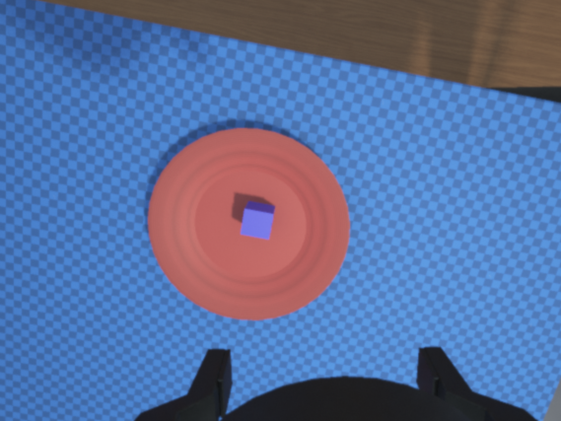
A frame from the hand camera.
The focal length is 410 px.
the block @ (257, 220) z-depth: 412 mm.
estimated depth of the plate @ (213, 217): 445 mm.
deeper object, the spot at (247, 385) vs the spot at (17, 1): The spot at (247, 385).
